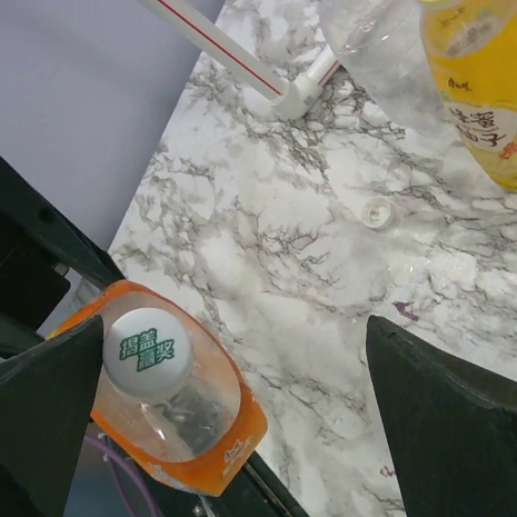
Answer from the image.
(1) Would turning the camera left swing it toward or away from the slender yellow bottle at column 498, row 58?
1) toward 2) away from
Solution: 2
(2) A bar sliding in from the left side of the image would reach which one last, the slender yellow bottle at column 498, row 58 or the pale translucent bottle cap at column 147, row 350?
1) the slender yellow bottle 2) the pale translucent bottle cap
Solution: 1
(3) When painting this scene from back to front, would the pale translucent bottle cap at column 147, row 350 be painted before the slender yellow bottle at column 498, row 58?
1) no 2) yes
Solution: 1
